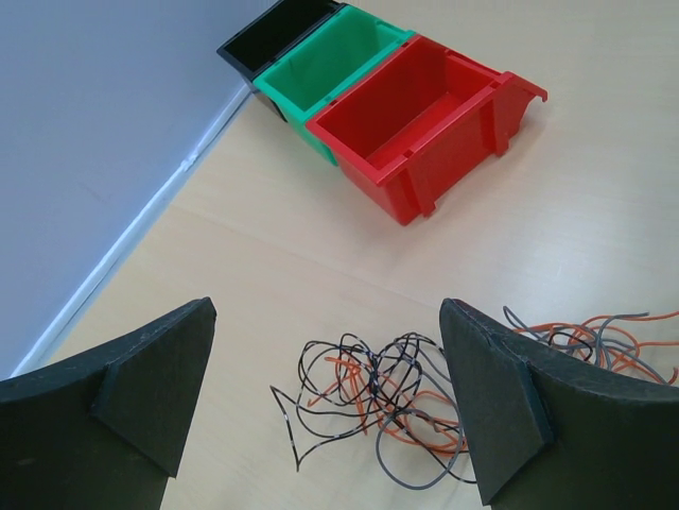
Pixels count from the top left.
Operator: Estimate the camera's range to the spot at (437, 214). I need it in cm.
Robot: 38.0
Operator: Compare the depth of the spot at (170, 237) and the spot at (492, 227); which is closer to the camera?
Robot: spot at (492, 227)
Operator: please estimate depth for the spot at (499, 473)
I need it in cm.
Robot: 9.5
